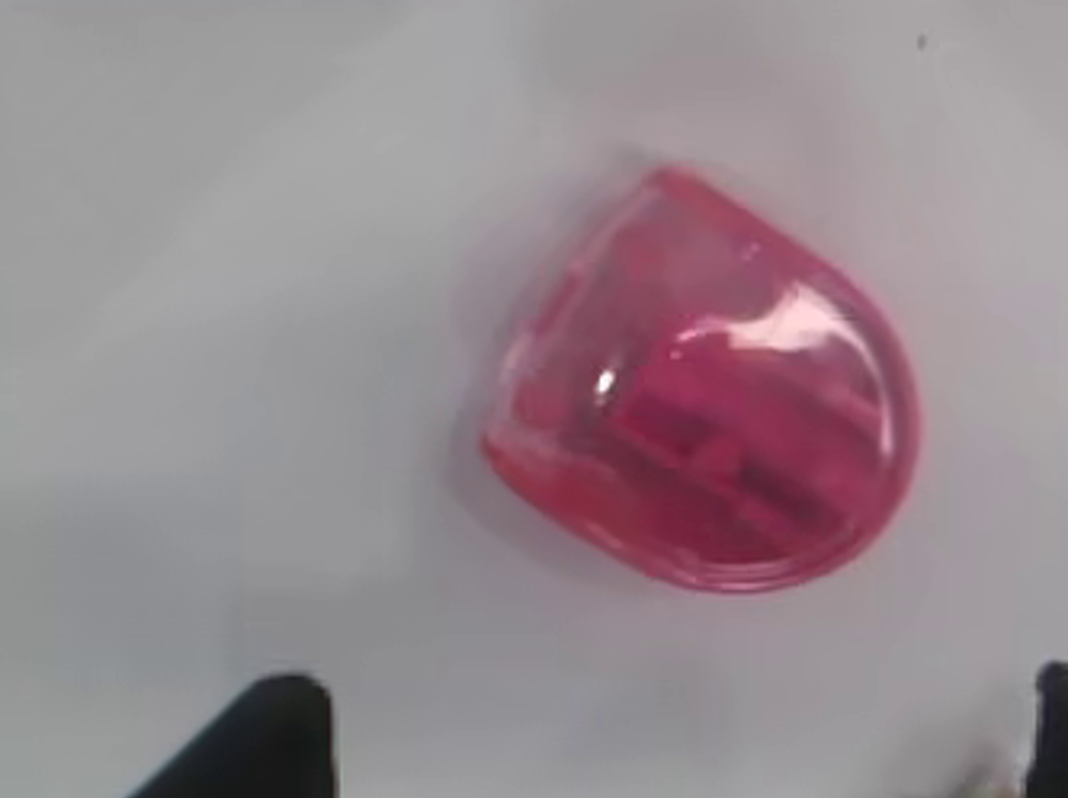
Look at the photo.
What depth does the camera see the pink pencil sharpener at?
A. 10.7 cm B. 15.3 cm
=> B. 15.3 cm
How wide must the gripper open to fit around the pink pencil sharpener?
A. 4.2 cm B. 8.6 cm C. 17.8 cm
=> A. 4.2 cm
